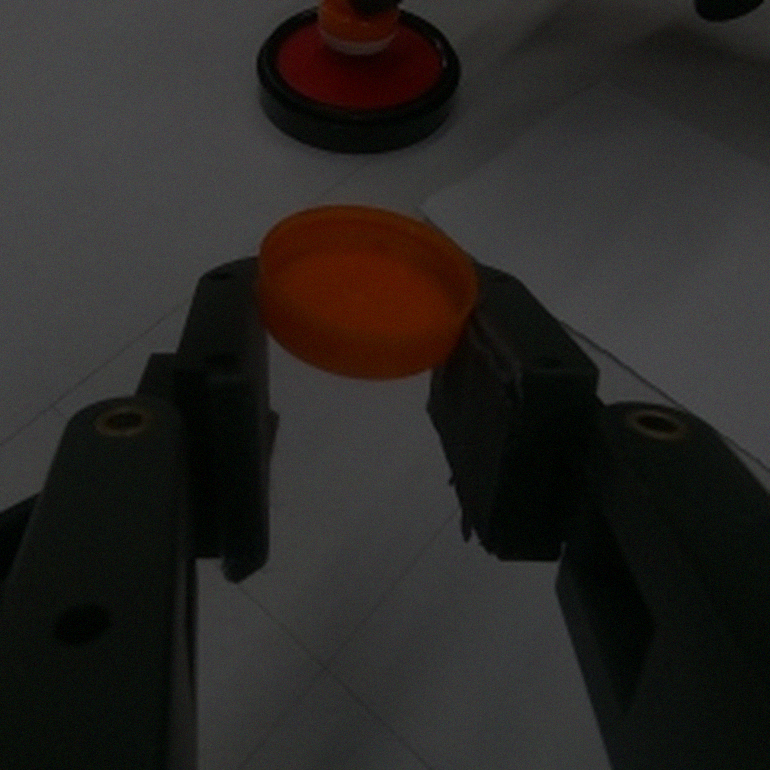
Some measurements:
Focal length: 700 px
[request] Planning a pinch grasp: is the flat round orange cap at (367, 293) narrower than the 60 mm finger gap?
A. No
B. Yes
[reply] B
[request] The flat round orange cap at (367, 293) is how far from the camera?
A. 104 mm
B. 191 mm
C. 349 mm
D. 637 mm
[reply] A
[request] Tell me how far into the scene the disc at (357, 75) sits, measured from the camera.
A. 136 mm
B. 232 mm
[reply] B
